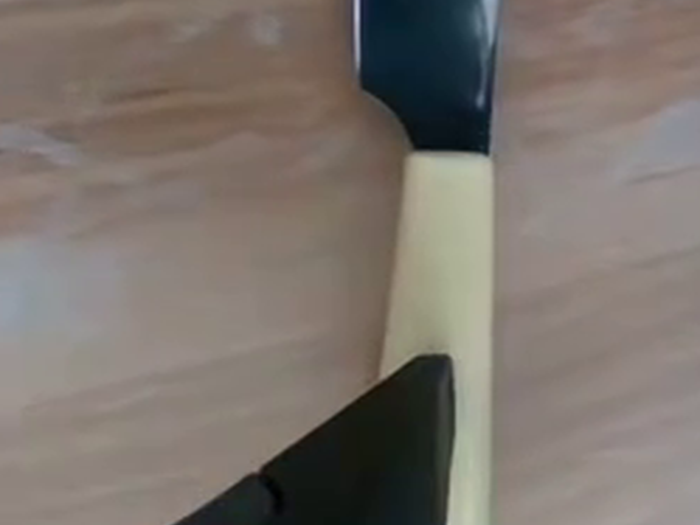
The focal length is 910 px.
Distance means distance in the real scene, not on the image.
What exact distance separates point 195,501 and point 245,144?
0.05 metres

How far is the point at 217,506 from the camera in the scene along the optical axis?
0.243 feet

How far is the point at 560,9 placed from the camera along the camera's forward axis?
0.11 metres

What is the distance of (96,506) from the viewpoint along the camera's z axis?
129mm

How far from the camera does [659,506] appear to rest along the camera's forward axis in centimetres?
14.0

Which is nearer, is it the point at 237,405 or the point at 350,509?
the point at 350,509

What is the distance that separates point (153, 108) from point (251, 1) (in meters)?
0.02

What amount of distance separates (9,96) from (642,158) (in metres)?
0.07

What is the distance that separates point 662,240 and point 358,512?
68mm

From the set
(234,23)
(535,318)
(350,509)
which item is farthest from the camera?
(535,318)

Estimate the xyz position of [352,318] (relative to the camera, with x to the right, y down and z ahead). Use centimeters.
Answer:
(0.1, 0.7, 11.9)

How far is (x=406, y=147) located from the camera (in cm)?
11.3

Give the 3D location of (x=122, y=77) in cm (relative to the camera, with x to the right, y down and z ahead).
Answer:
(-2.4, -2.0, 10.5)

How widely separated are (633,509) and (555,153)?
2.43 inches

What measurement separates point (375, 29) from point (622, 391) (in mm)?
65

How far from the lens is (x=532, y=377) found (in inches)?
5.06

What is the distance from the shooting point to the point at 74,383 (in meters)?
0.12

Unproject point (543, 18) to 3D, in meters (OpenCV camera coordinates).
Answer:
(0.024, -0.030, 0.107)

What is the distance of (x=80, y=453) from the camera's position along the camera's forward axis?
0.410 ft

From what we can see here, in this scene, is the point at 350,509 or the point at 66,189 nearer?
the point at 350,509

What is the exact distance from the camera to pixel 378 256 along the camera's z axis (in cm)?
11.7

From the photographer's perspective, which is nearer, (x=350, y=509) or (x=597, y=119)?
(x=350, y=509)

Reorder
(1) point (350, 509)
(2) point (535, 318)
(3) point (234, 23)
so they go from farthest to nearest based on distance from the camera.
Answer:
1. (2) point (535, 318)
2. (3) point (234, 23)
3. (1) point (350, 509)
